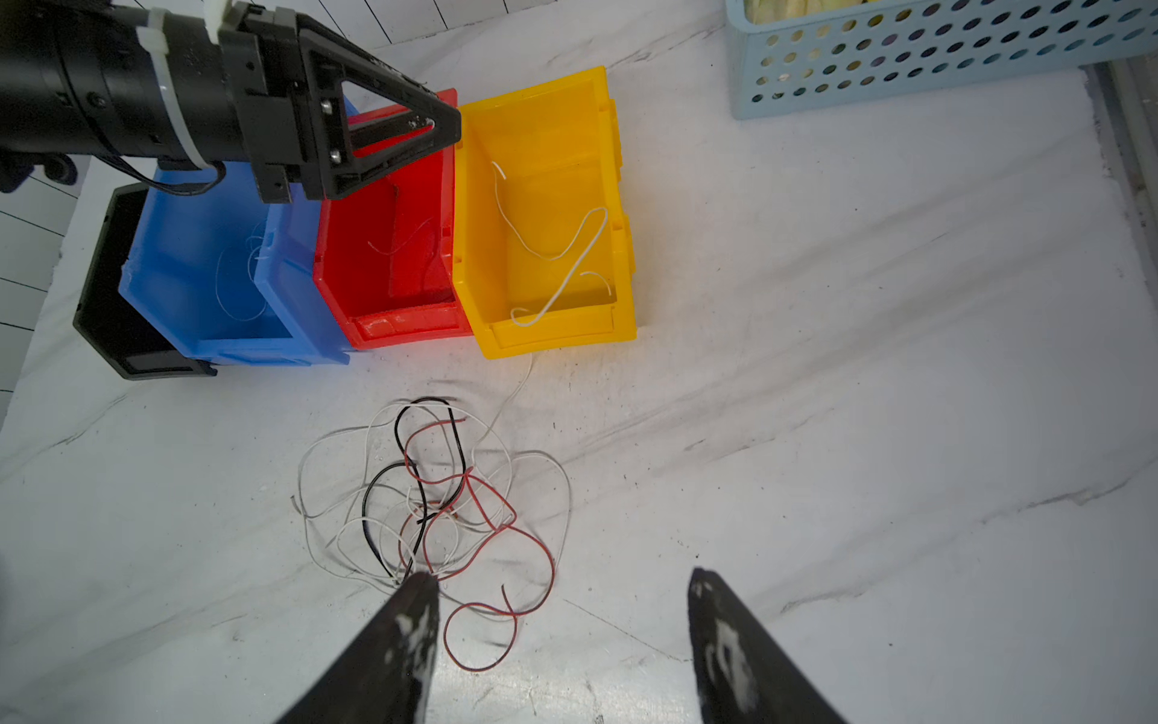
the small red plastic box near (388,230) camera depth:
0.398 m
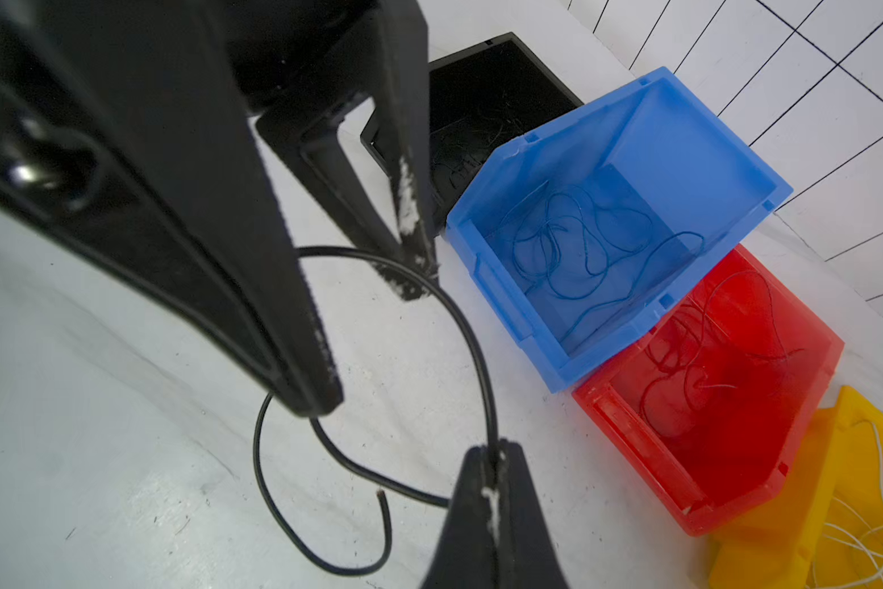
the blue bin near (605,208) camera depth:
0.412 m
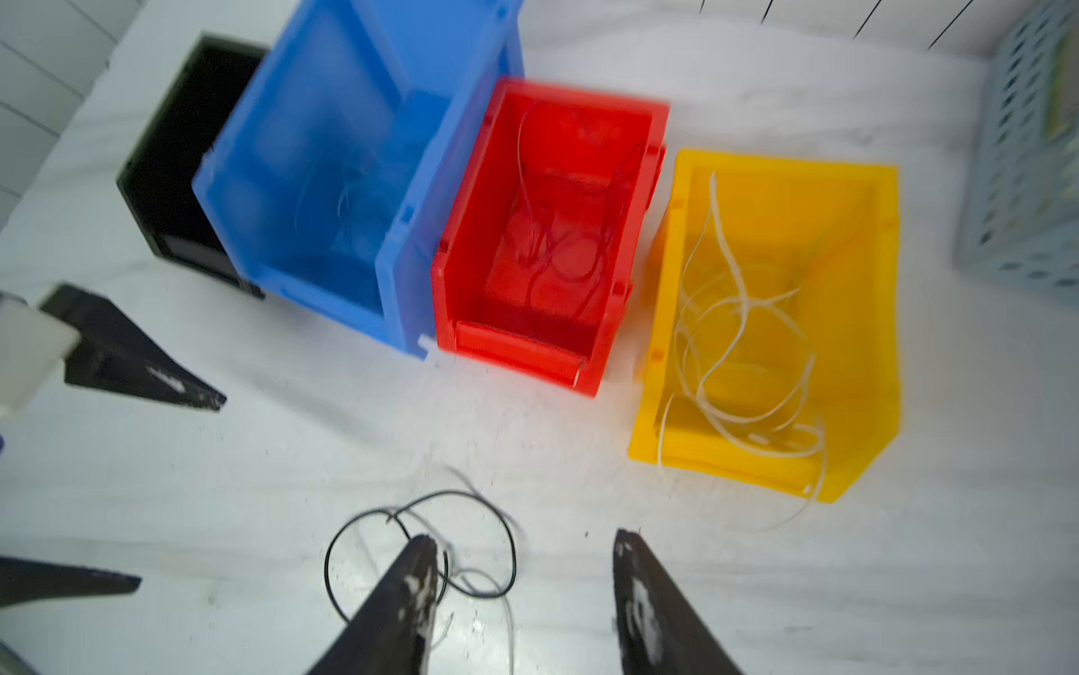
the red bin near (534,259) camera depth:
0.314 m
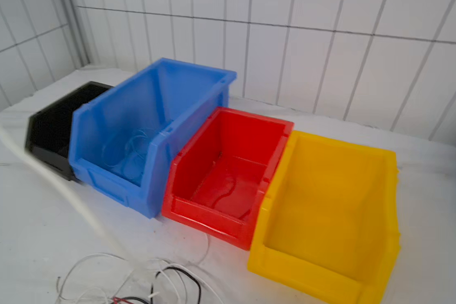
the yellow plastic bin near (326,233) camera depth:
0.343 m
